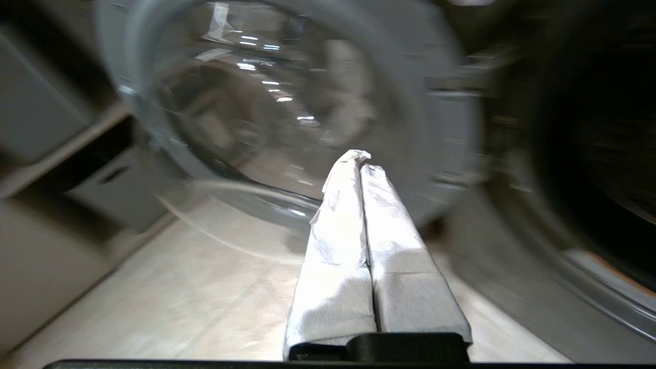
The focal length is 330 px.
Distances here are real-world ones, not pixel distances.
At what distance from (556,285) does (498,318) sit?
0.251 meters

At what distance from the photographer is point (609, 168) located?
411 millimetres

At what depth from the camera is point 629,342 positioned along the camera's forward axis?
1.589 feet

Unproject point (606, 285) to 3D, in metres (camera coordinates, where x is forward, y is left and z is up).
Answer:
(0.448, -0.379, -0.133)

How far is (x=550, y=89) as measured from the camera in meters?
0.341

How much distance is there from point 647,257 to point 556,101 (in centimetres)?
23.8

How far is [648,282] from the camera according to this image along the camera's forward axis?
16.23 inches

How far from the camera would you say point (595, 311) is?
492 mm

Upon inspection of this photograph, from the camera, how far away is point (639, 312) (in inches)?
16.92

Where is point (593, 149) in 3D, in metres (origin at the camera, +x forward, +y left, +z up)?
(0.399, -0.322, 0.047)

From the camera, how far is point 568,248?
464 millimetres

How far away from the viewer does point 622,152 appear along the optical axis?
0.405 m

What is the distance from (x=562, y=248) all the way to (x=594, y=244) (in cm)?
3.8

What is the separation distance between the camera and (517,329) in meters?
0.705

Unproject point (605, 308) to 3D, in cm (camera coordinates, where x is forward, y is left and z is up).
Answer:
(46.9, -39.5, -17.1)
